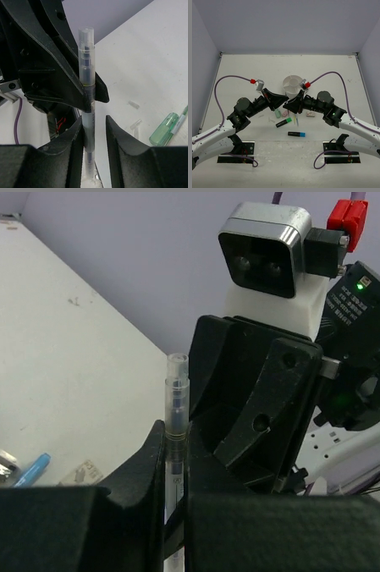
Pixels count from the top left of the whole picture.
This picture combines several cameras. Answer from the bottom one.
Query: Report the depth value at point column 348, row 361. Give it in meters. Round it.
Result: 0.23m.
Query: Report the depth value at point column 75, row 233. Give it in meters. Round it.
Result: 0.79m.
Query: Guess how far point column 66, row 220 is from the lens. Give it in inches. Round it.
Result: 31in.
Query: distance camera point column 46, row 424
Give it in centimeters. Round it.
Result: 45cm.
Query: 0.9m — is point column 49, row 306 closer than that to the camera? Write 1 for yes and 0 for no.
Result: 1
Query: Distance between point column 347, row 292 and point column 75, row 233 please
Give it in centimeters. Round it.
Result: 75cm.
